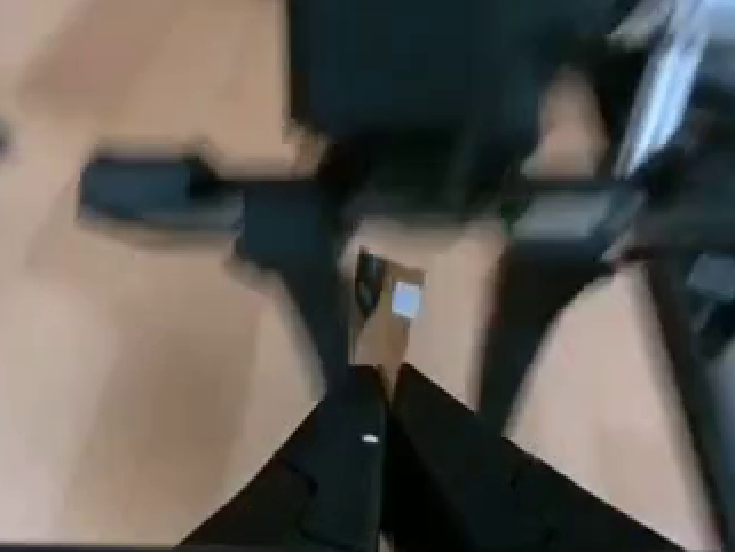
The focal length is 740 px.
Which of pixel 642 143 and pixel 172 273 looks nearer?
pixel 172 273

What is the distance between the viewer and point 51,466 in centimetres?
22.3

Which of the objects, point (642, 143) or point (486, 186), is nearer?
point (486, 186)

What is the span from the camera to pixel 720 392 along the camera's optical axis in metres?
0.36

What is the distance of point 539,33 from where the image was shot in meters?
0.14

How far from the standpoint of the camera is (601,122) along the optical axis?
52.1cm

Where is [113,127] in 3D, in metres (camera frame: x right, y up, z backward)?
(-0.122, 0.071, -0.343)

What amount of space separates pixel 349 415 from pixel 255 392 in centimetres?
19.1

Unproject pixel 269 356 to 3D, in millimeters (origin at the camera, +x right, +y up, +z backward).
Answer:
(-39, -31, -284)

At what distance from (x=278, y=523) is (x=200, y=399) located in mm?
208

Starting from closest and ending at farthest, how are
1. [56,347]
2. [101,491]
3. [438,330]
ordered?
[101,491], [56,347], [438,330]

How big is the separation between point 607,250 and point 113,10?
34.2 centimetres

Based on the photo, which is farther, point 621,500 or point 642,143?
point 642,143

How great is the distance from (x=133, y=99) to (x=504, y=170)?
23.7 centimetres

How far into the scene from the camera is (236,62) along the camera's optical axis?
1.388ft

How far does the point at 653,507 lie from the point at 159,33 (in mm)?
345

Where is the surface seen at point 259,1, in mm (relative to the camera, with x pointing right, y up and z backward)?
(-73, 183, -486)

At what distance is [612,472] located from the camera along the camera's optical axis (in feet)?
1.01

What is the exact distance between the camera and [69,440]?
0.757ft

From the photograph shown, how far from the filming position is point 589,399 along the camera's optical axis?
33.3cm

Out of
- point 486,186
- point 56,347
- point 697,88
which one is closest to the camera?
point 486,186

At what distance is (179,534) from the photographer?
224 mm

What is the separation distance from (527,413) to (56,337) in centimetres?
18.9
